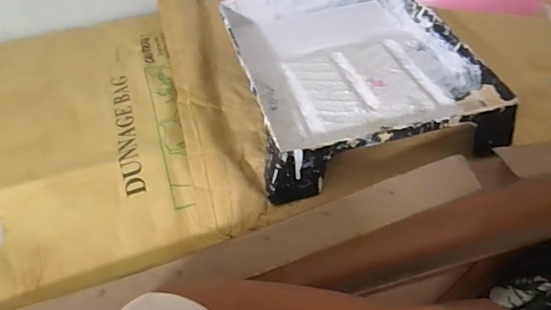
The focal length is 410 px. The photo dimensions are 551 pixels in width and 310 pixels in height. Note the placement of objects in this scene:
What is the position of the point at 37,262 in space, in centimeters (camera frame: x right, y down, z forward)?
(-26.4, 11.9, 43.9)

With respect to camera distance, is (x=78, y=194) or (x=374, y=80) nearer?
(x=78, y=194)

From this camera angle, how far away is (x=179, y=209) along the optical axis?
1.573 feet

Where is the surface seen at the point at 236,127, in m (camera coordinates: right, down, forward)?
(-0.053, -0.038, 0.553)

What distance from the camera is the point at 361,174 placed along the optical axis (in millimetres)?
548

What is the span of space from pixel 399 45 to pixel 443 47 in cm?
6.2

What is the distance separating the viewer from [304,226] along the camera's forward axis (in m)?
0.392

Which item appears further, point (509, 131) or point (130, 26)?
point (130, 26)

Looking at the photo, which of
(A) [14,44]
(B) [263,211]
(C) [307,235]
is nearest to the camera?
(C) [307,235]

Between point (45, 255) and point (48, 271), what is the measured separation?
0.019 m

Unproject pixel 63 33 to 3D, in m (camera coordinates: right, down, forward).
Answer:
(-0.384, -0.221, 0.705)

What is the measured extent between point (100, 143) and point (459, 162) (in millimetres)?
428

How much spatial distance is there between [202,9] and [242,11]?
0.309 feet

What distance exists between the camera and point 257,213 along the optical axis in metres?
0.473

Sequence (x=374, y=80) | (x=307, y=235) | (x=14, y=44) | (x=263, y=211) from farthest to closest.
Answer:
(x=14, y=44) > (x=374, y=80) > (x=263, y=211) > (x=307, y=235)

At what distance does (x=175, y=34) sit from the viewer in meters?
0.650

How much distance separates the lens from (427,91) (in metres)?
0.555

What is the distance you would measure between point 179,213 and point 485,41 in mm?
541

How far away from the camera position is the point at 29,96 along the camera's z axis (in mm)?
599

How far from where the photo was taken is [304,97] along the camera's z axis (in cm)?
55.2

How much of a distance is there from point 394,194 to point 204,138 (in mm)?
234

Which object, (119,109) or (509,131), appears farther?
(119,109)

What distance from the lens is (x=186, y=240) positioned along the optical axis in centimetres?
46.6
